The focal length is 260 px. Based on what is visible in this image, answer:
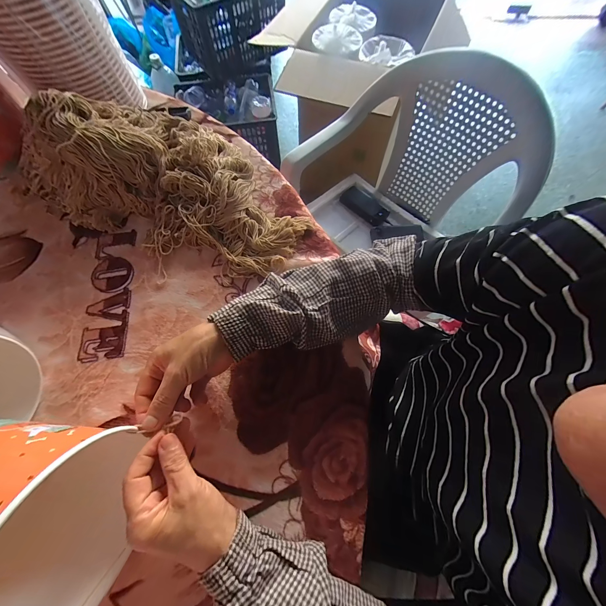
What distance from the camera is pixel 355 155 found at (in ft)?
3.37

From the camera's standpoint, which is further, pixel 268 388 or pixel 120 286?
pixel 120 286

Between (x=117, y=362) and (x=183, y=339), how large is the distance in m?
0.15

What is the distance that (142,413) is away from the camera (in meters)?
0.26

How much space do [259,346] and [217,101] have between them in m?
1.45

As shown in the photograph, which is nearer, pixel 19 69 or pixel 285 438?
pixel 285 438

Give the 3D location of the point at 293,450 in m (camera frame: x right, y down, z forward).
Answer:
(-0.011, 0.174, 0.305)

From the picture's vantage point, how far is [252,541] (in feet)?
0.76

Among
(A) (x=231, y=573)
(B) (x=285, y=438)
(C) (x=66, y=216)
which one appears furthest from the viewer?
(C) (x=66, y=216)

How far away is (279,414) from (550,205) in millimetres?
1802

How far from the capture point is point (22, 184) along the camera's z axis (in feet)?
1.45

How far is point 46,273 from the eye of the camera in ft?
1.28

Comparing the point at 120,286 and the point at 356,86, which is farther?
the point at 356,86

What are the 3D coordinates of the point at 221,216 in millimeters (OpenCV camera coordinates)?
(-123, -131, 390)

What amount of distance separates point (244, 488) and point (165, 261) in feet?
1.06

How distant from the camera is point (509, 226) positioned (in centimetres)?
25.2

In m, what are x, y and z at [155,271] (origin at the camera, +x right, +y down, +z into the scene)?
(-0.220, -0.047, 0.387)

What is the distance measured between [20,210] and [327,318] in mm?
538

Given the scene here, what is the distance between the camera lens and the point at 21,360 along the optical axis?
33.9 centimetres

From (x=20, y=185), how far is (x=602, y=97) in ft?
9.22

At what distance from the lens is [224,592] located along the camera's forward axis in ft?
0.67

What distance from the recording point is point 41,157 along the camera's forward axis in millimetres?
355

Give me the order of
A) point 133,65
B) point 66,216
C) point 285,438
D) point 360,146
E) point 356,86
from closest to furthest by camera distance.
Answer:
1. point 285,438
2. point 66,216
3. point 356,86
4. point 360,146
5. point 133,65
